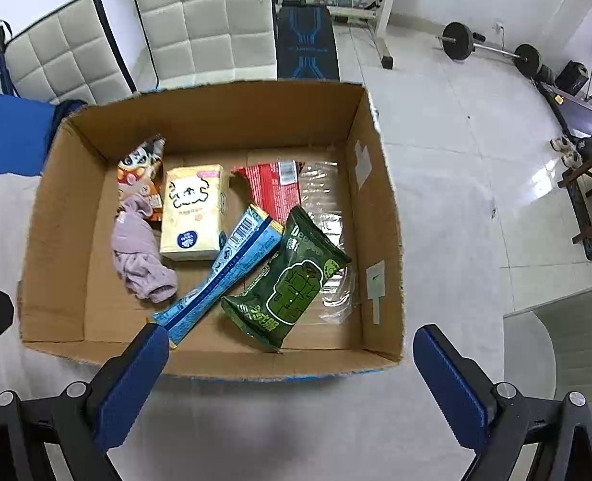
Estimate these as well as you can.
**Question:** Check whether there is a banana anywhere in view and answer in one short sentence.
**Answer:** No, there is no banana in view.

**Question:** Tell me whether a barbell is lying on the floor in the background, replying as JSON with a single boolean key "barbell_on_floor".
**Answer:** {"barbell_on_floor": true}

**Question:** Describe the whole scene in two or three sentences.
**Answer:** An open cardboard box sits on a pale grey surface, holding several colourful packets, a yellowish carton and a crumpled purplish-grey cloth. Black and blue gripper parts show at the lower left and lower right. Behind the box are pale quilted seats or cushions and a shiny tiled floor with a barbell on it.

**Question:** From the camera, how far is the long light-blue packet at pixel (225, 276)?
**Answer:** 25.6 cm

